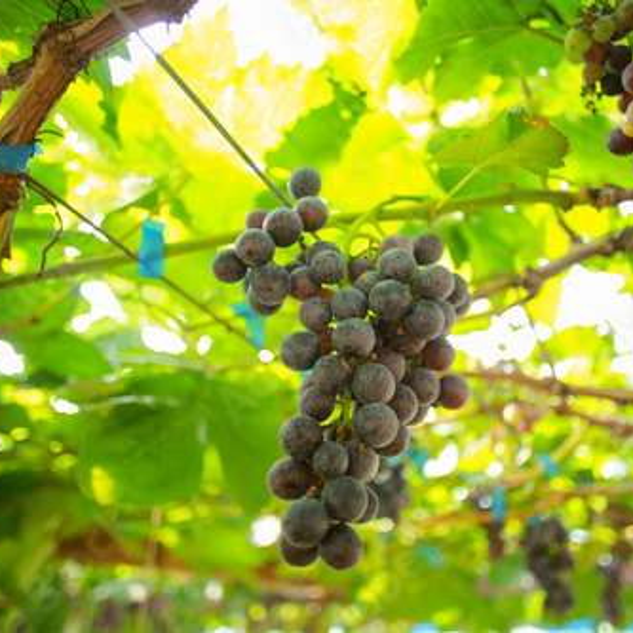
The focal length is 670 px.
Give me the range from the camera to the grape bunch at (x=348, y=362). (in mm)
313
From this vantage point, how far off is the blue plastic tie at (x=151, y=249) in mm?
380
What is the depth value of the green leaf at (x=508, y=147) in mm?
365
